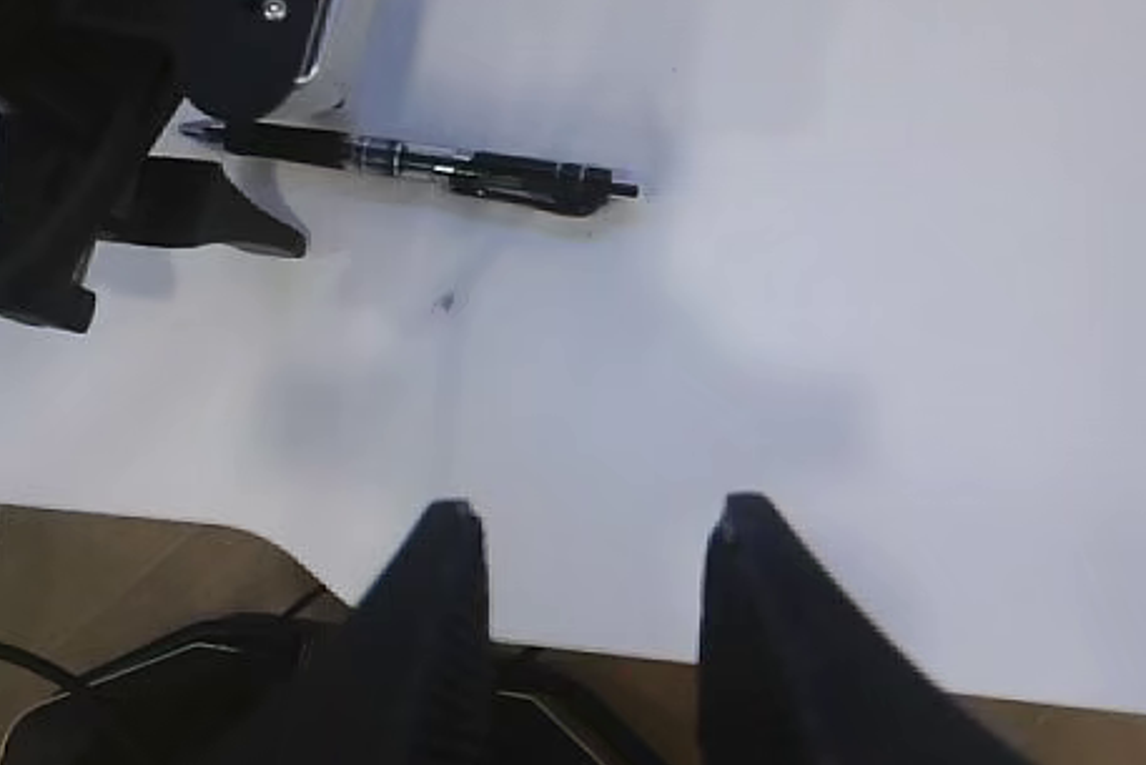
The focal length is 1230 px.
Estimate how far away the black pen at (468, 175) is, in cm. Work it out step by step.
True size ~ 14.4 cm
Opposite edges: (190, 137), (635, 198)
Apparent size = sqrt((635 - 190)**2 + (198 - 137)**2) = 449 px
Depth = focal length * true size / apparent size = 1230 * 14.4 / 449 = 39.4 cm
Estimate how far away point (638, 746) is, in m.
1.028
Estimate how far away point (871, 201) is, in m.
0.370
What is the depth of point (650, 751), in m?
1.036
